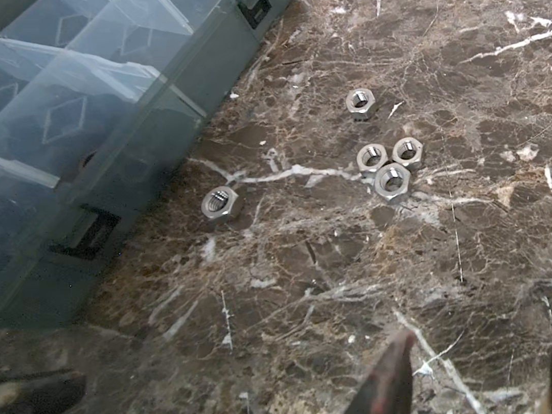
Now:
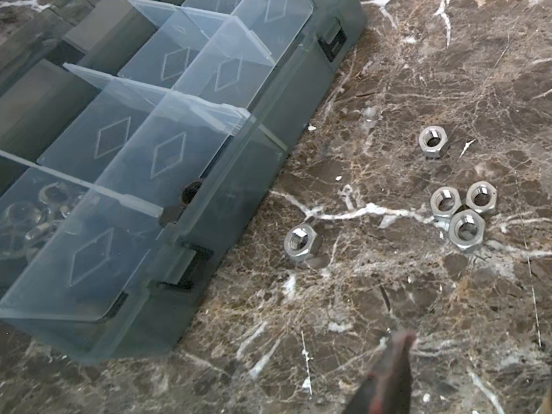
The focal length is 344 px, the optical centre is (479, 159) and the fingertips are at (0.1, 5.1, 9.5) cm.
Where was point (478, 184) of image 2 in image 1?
[404, 140]
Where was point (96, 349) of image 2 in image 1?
out of view
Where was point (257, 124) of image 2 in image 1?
[168, 85]
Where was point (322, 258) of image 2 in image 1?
[245, 219]
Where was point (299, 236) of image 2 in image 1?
[219, 198]
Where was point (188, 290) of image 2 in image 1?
[91, 258]
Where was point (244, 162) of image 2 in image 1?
[154, 126]
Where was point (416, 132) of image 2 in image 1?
[344, 96]
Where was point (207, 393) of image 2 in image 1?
[114, 361]
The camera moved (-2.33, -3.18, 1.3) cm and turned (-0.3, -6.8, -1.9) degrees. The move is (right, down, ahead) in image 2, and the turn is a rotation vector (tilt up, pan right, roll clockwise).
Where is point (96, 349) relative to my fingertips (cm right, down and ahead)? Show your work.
Match in image 1: out of view, so can't triangulate
Depth ≈ 17.9 cm
Right of the camera ≈ -20.0 cm
Down from the camera ≈ 9.3 cm
From the fingertips = (right, down, depth) - fingertips = (-20.0, 9.3, 17.9) - (0.1, 5.1, 9.5) = (-20.1, 4.2, 8.4) cm
Between the fingers? no
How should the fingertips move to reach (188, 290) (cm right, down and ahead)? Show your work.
Match in image 1: (91, 258)
Lens distortion: small
Corrected for the turn = (91, 258) rotated by (0.3, 6.8, 1.9) degrees = (171, 234)
Parallax in y = 234 - 290 = -56 px
Pixels from centre = 234 - 159 = 75 px
Depth = (focal length × move down - pixels from centre × move ahead) / parallax = (344 × (-3.18) - 75 × 1.3) / (-56) = (-1093.92 - 97.5) / (-56) = -1191.42 / (-56) = 21.3 cm
Right of the camera ≈ -18.1 cm
Down from the camera ≈ 7.6 cm
From the fingertips = (right, down, depth) - fingertips = (-18.1, 7.6, 21.3) - (0.1, 5.1, 9.5) = (-18.2, 2.5, 11.8) cm
Between the fingers? no
